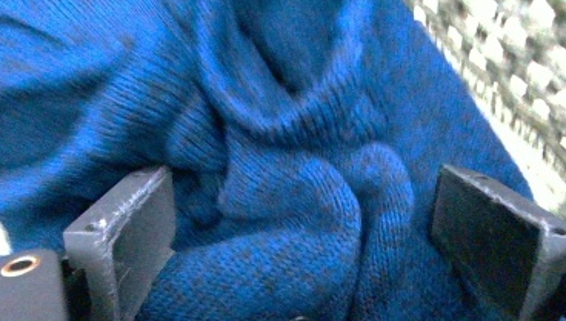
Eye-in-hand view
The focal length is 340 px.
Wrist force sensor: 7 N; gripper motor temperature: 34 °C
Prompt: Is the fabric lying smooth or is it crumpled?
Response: It is crumpled into loose folds.

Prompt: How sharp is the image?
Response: Rather soft and grainy.

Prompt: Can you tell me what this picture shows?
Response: A rumpled piece of dark blue fabric lies between two dark gripper fingers, with a pale, coarsely textured surface at the upper right.

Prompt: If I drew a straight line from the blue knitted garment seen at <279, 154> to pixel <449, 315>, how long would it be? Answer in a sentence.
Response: The vector from the blue knitted garment seen at <279, 154> to pixel <449, 315> has a length of 62 millimeters.

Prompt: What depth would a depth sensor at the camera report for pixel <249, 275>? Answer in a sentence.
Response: The depth of pixel <249, 275> is 77 millimeters.

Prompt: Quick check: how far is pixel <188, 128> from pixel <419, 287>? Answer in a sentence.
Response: The segment joining pixel <188, 128> and pixel <419, 287> has a length of 79 millimeters.

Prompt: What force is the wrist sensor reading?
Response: 7 N

